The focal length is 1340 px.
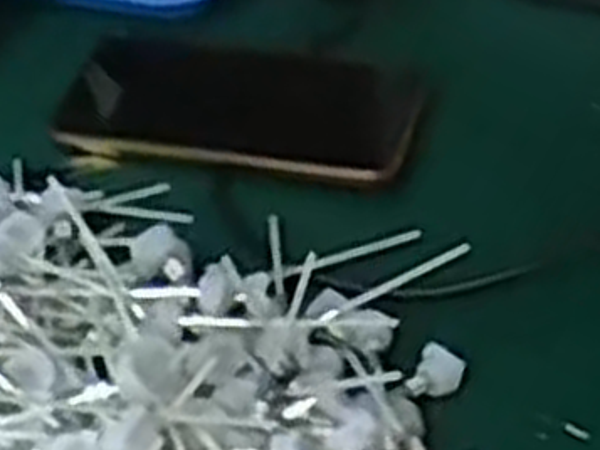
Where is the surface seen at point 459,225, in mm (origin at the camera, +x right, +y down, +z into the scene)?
(68, 0, 564)

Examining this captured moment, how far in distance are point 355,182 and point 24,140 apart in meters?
0.15

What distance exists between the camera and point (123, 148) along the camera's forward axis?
622mm

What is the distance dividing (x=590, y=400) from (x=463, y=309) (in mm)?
62

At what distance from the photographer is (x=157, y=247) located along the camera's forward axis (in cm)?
54.3

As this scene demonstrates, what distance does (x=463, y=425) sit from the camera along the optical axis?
50.0cm

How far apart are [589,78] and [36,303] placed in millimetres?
341

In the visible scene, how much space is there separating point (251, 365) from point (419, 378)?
0.209 ft

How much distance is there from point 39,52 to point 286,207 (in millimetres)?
164

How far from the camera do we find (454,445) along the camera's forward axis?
0.50 meters

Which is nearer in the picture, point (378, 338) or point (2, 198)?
point (378, 338)

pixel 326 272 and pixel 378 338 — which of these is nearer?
pixel 378 338

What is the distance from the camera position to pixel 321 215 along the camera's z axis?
58.8cm

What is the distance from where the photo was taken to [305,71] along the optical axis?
2.155ft

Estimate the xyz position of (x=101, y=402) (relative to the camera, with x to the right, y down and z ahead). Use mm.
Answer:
(-64, 57, 441)

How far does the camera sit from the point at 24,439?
17.59 inches

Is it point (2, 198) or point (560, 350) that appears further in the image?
point (2, 198)

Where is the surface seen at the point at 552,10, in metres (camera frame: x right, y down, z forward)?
(0.131, -0.111, 0.686)

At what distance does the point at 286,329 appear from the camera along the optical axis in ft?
1.67

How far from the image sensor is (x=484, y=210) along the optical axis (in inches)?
22.57

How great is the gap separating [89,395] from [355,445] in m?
0.09
